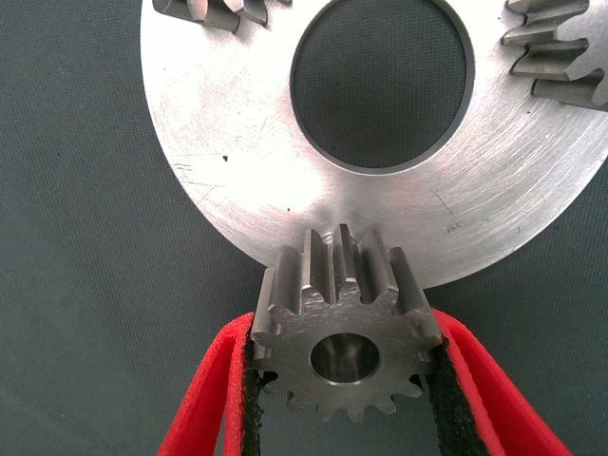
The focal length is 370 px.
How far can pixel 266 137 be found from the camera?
109 mm

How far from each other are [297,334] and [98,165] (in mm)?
94

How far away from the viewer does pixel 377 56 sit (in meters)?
0.10

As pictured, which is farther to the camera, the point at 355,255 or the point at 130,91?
the point at 130,91

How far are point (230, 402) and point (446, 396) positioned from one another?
4.4 centimetres

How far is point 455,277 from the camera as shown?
12.2cm

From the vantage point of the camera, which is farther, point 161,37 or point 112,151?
point 112,151

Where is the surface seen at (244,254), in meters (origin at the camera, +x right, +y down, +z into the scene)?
(-0.022, 0.007, 0.132)

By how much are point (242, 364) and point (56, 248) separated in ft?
0.35

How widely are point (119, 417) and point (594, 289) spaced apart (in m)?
0.21

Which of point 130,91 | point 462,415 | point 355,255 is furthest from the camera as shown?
point 130,91

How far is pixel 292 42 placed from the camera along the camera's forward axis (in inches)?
3.86

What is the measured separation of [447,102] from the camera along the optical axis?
106mm

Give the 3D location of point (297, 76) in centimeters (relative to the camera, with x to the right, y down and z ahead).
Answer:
(-0.2, -4.6, 10.6)

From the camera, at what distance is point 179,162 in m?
0.11

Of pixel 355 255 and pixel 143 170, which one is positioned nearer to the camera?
pixel 355 255

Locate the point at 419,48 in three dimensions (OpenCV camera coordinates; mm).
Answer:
(31, -52, 101)

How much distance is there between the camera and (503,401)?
6.7 centimetres

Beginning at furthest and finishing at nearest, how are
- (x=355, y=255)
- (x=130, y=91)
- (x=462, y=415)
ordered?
(x=130, y=91)
(x=355, y=255)
(x=462, y=415)

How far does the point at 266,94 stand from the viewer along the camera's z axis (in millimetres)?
104

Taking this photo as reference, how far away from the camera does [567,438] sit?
15.8 centimetres

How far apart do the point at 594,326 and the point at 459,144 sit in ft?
0.30

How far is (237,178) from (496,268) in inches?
3.68
